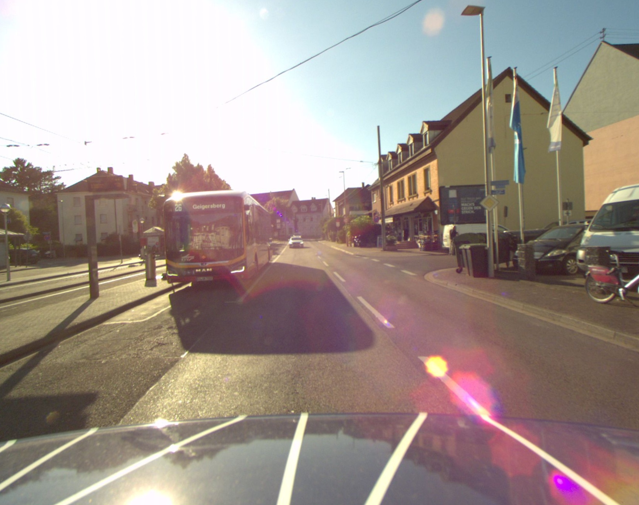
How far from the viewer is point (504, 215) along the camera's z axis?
26.4 metres

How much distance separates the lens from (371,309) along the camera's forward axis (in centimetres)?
798

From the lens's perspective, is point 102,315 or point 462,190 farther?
point 462,190

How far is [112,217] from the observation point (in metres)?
53.7

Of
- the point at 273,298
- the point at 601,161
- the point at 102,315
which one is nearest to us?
the point at 102,315

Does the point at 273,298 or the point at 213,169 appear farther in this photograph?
the point at 213,169

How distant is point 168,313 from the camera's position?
827 centimetres

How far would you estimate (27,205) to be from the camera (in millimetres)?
57962

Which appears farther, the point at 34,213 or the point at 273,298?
the point at 34,213

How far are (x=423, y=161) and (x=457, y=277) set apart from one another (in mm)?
17860

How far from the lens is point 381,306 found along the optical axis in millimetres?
8260

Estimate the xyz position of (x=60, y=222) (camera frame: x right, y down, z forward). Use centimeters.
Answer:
(-4080, -475, 5313)

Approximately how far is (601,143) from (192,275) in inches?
1525

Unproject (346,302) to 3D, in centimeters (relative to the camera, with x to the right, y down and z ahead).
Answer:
(65, 124, 881)

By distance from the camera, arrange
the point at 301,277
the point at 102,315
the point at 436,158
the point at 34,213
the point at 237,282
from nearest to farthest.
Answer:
the point at 102,315
the point at 237,282
the point at 301,277
the point at 436,158
the point at 34,213

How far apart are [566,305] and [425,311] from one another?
109 inches

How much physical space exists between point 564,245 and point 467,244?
281 centimetres

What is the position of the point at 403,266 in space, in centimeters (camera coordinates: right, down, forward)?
(410, 66, 1738)

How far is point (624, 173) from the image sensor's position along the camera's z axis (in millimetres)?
30959

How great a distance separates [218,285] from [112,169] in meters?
57.1

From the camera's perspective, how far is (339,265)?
18467mm

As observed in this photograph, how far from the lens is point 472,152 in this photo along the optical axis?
1019 inches

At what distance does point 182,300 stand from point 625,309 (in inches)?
391
